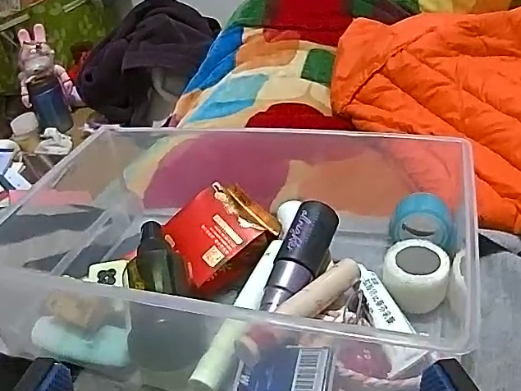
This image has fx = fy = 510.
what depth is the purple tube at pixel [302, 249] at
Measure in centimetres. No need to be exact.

28 cm.

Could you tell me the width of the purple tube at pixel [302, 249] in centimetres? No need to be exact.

3 cm.

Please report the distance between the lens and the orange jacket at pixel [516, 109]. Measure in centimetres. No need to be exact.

47 cm.

